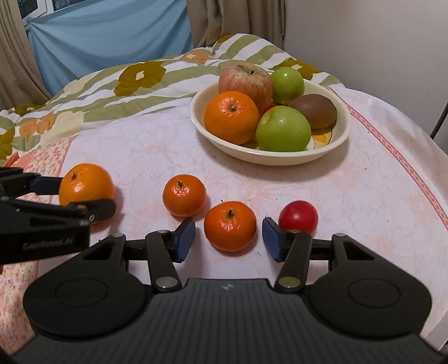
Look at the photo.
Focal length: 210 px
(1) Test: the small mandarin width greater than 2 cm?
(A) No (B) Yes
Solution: B
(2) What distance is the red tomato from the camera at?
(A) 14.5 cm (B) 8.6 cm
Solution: A
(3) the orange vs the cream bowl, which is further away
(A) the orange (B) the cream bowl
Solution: B
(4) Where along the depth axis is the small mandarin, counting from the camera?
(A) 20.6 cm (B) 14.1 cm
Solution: B
